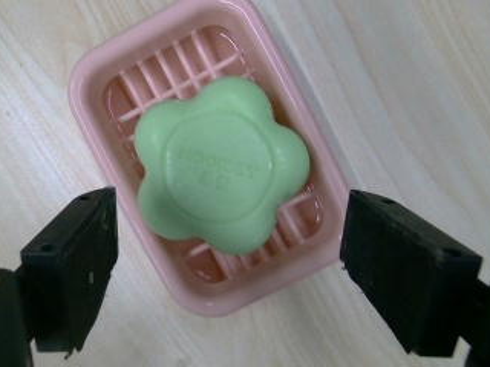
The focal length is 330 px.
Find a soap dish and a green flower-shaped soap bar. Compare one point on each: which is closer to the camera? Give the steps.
Soap dish: pixel (202, 42), depth ≈ 15.4 cm
Green flower-shaped soap bar: pixel (225, 161), depth ≈ 11.3 cm
Comparison: 11.3 < 15.4
Answer: green flower-shaped soap bar
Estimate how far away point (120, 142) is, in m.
0.14
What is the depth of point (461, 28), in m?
0.15
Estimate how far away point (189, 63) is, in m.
0.15
